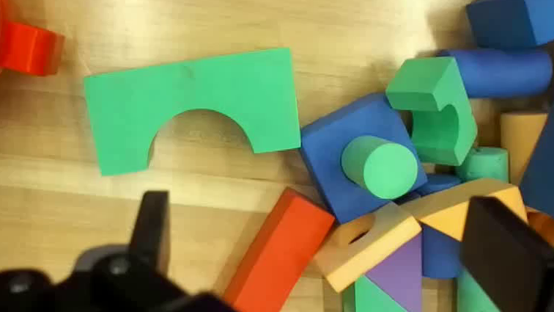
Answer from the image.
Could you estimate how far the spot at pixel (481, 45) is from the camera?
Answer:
448 mm
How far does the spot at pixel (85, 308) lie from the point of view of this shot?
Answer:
105 mm
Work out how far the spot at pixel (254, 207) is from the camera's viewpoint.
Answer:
447 mm
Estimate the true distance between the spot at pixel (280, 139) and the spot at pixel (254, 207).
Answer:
74 mm
